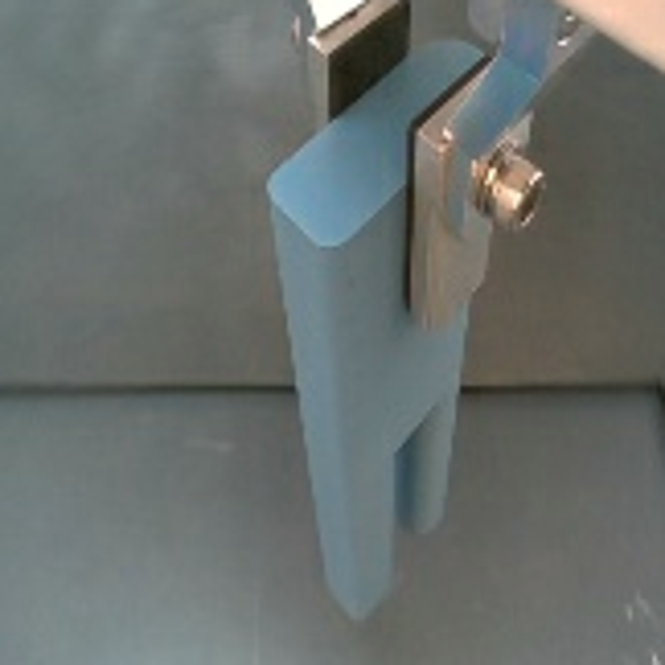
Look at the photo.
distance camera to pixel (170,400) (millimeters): 392
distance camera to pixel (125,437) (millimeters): 380
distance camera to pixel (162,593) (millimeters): 336
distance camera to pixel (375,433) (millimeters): 177
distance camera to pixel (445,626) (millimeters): 329
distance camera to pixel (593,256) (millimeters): 378
